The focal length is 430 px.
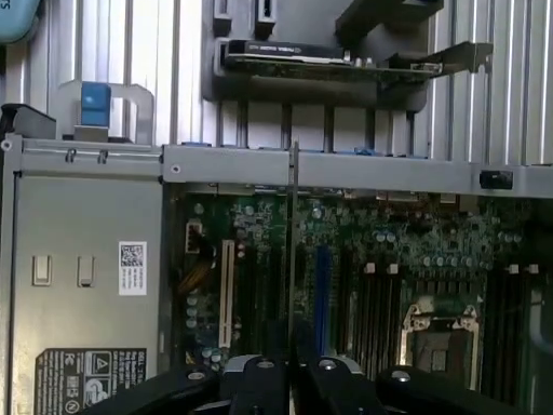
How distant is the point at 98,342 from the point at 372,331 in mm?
252

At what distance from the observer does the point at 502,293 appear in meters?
0.402

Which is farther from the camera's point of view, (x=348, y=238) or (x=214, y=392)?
(x=348, y=238)

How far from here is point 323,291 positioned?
365mm

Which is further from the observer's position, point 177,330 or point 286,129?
point 286,129

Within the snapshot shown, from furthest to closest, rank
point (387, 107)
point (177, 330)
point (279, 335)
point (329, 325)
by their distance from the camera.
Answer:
point (387, 107), point (329, 325), point (177, 330), point (279, 335)

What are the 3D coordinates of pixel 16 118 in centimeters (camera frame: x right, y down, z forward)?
(-11.8, -4.1, 18.6)

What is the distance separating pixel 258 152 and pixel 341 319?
22.0 cm

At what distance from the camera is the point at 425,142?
1.346 ft

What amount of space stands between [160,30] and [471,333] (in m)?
0.388

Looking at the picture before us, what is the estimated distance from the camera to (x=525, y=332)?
41.1cm

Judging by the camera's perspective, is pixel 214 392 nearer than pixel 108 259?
Yes

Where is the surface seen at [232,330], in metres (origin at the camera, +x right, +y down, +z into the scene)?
(-0.036, 0.101, 0.348)

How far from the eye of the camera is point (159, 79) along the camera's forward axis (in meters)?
0.359

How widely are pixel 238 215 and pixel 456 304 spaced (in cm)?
21.5

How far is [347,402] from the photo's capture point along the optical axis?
0.088m

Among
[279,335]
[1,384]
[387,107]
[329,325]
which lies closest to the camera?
[279,335]

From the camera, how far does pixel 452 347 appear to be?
0.395m

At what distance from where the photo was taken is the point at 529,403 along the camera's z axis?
0.407 m

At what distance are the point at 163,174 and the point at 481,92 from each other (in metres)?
0.351

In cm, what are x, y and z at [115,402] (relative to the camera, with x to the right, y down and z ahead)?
(-3.3, 4.0, 8.6)

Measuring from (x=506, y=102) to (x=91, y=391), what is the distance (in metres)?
0.433

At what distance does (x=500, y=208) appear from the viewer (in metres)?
0.402
